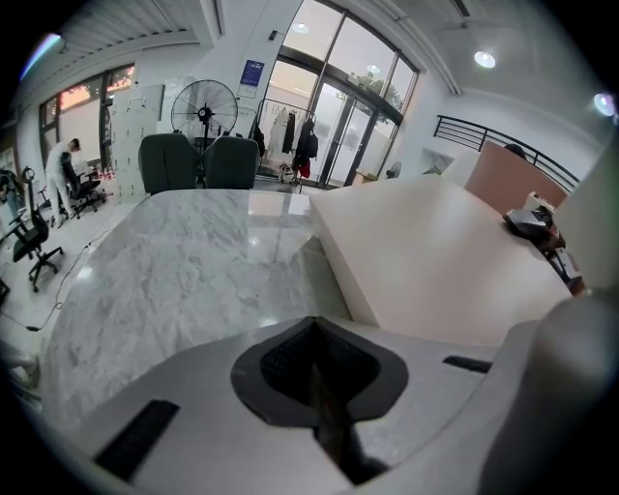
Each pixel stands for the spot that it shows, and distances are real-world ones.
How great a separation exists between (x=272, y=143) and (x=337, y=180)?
75.93 inches

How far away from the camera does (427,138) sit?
3.324 metres

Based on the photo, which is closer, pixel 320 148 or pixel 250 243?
pixel 250 243

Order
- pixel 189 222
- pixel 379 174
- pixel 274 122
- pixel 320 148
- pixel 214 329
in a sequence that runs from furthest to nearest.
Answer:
1. pixel 379 174
2. pixel 320 148
3. pixel 274 122
4. pixel 189 222
5. pixel 214 329

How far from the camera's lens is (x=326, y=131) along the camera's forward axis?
2.745 m

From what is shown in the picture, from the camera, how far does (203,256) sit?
131 mm

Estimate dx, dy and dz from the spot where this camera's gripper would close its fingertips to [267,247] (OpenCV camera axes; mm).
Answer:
(-62, -51, 66)

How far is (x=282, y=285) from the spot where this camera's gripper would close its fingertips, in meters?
0.052

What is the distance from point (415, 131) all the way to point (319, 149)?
306.0cm

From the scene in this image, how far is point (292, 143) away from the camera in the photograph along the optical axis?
2214 millimetres

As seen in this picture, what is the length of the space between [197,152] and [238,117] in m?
1.872

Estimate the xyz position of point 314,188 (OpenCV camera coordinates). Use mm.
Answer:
(84, -1412, 3461)

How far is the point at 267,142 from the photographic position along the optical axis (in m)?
2.390

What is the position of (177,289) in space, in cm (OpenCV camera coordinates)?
(-14.0, 4.7, 11.8)

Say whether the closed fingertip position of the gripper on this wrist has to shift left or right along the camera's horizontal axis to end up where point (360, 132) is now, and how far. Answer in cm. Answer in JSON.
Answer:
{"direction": "right", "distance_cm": 120.3}

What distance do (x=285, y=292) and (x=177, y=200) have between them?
23.7cm

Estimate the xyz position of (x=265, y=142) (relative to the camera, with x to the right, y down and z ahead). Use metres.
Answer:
(-0.872, -1.953, 2.375)

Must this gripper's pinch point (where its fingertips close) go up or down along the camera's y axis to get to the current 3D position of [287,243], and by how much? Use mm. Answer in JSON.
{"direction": "up", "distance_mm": 56}

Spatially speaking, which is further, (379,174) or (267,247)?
(379,174)

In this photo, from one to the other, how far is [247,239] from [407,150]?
5218 mm

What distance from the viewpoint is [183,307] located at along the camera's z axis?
11.3 cm

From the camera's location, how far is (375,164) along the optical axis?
3.728 meters

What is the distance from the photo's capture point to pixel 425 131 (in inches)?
122.72

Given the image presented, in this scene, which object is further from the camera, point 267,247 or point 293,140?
point 293,140

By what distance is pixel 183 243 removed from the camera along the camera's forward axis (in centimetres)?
13.2

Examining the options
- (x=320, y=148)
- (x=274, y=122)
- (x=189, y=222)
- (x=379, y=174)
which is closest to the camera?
(x=189, y=222)

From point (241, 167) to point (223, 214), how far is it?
100.8cm
